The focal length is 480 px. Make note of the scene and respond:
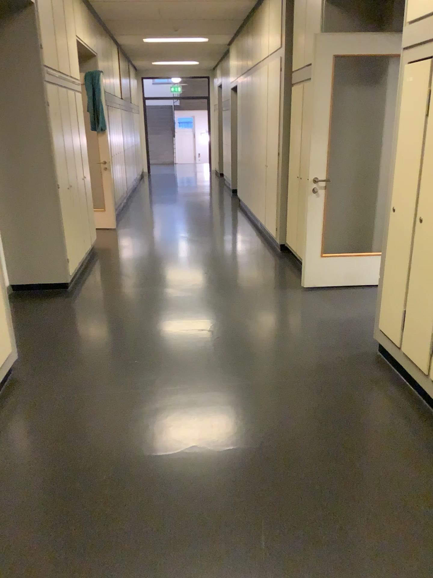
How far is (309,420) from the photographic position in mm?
2484

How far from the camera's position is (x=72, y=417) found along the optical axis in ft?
8.39

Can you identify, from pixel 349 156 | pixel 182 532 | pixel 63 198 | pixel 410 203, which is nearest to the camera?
pixel 182 532

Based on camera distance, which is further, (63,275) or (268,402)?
(63,275)

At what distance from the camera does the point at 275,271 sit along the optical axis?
4.91m

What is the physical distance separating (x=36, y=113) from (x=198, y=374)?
2681 millimetres

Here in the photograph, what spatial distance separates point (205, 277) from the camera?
4750 millimetres

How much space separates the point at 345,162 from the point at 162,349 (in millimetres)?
2441

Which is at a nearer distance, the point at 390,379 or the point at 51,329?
the point at 390,379

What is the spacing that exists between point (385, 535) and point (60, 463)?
4.67 ft

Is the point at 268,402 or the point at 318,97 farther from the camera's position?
the point at 318,97

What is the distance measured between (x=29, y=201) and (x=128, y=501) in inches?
123

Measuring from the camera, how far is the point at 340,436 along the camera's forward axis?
235 cm

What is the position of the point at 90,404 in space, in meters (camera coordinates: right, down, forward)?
(-0.70, 0.68, 2.68)

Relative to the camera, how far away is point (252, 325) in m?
3.67

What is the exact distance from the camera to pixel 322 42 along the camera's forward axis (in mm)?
3838

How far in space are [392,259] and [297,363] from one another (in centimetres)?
87

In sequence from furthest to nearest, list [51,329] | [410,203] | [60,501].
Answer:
[51,329] > [410,203] > [60,501]

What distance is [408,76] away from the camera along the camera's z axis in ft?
8.41

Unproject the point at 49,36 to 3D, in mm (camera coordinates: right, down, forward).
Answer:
(-1459, -2165, 4199)

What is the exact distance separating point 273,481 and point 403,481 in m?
0.56

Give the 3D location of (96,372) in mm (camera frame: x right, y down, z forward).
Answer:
(-751, 568, 3023)

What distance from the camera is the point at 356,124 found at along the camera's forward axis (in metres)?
4.33
